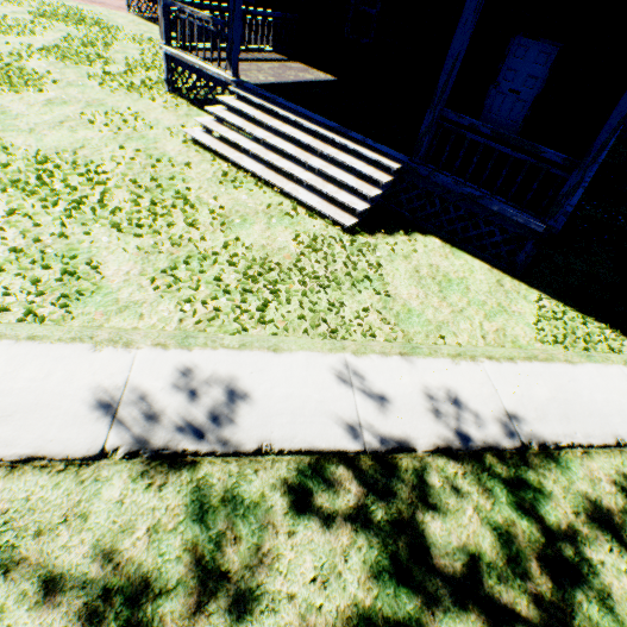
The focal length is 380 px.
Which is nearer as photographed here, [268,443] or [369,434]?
[268,443]

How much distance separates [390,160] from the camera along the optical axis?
694 cm

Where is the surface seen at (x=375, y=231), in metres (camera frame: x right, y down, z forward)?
(1.14, -1.53, 6.86)

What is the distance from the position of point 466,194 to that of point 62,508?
661 centimetres

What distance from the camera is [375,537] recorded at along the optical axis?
3.13 meters

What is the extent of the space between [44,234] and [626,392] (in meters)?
7.92

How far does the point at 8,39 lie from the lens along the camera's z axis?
1082cm

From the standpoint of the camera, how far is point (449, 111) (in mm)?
6059

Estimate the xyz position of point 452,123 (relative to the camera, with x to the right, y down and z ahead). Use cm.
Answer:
(380, -522, 994)

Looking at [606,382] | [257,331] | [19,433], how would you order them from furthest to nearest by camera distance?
[606,382], [257,331], [19,433]

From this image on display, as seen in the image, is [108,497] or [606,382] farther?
[606,382]

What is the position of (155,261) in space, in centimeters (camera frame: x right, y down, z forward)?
(-211, -72, 517)

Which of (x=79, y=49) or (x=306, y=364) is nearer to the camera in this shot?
(x=306, y=364)

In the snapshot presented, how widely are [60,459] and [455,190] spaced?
6.46m

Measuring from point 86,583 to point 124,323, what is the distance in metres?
2.45

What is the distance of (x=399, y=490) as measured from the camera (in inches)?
135

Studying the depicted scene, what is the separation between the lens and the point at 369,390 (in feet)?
13.6

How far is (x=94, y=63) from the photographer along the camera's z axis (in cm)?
1077

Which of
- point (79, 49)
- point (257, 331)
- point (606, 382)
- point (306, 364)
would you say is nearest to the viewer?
point (306, 364)

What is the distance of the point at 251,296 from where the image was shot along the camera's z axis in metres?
5.01

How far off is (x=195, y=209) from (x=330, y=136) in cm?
309

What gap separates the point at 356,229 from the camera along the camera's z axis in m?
6.70

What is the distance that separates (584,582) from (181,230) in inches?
238
